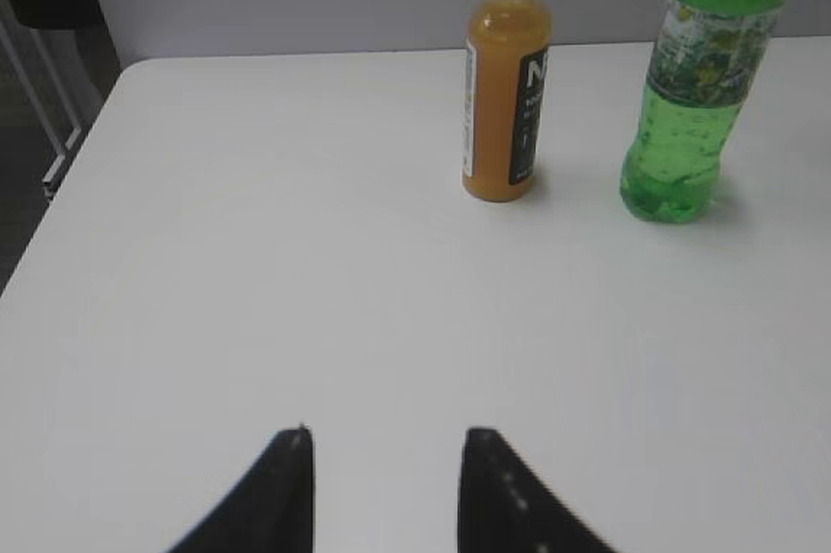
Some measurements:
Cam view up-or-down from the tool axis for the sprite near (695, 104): up
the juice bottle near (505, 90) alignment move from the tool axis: 78 mm right / 36 mm up
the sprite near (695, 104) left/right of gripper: right
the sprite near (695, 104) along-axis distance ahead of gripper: 319 mm
